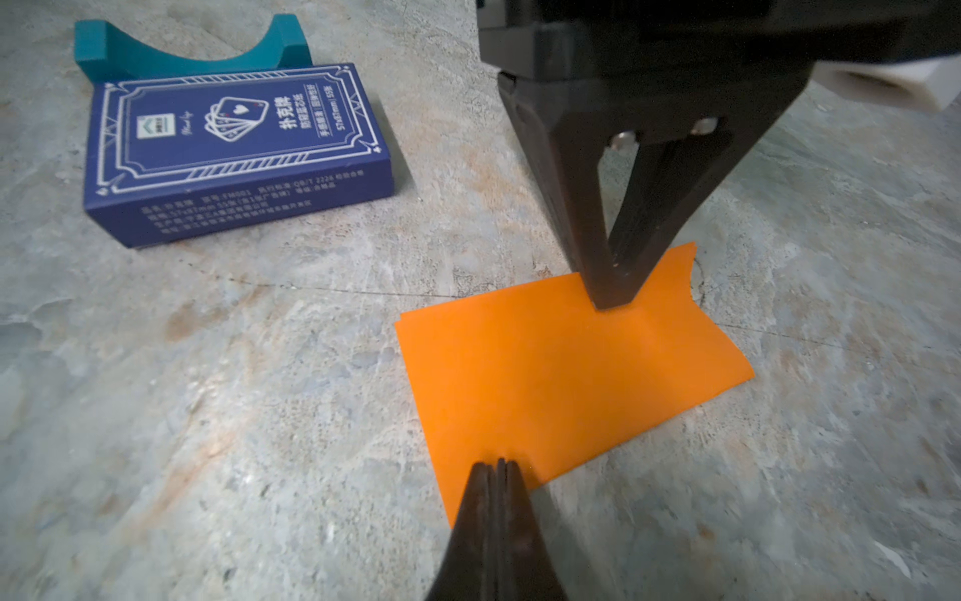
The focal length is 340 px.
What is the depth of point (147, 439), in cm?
9.2
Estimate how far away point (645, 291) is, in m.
0.139
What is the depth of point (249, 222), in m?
0.124
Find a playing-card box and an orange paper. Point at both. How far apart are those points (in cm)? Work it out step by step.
Playing-card box: at (233, 140), depth ≈ 11.9 cm
Orange paper: at (561, 375), depth ≈ 11.6 cm
Gap across the image ≈ 13.8 cm
Depth gap = 11.9 − 11.6 = 0.3 cm
Straight-line distance = √(gap across the image² + depth gap²) = √(13.8² + 0.3²) = 13.8 cm
